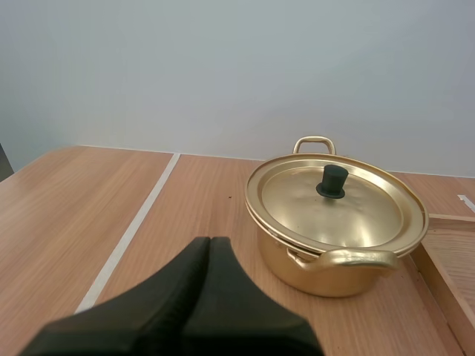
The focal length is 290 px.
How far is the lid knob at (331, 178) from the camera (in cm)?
27.2
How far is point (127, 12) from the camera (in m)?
0.394
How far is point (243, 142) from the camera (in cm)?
48.2
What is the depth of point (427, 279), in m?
0.282
